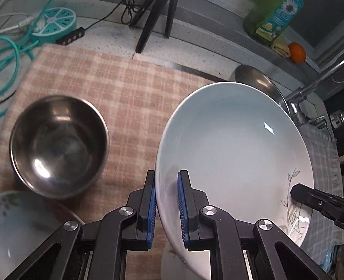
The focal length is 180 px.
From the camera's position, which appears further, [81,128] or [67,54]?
[67,54]

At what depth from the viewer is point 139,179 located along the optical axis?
0.736 ft

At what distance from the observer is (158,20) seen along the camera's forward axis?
35.2 cm

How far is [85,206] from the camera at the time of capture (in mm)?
192

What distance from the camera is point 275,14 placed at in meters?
0.306

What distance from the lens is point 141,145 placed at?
24.1 cm

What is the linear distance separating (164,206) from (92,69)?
243 millimetres

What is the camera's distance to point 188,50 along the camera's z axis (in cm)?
40.2

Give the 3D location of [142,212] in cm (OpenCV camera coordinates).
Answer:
(-1.3, 3.3, 7.8)

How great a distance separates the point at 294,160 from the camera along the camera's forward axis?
17.0cm

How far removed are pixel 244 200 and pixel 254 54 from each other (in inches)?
17.28

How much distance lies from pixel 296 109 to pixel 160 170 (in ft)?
1.419

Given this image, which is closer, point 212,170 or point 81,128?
point 212,170

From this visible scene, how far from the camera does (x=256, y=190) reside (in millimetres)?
156

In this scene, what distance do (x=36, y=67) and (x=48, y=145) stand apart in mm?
143

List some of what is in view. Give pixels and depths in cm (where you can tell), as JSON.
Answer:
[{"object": "steel bowl", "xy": [58, 145], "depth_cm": 18.4}, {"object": "floral plate", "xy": [8, 233]}]

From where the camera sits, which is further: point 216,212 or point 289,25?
point 289,25

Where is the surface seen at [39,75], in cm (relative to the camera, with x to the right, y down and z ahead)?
(-20.2, -9.5, 21.3)
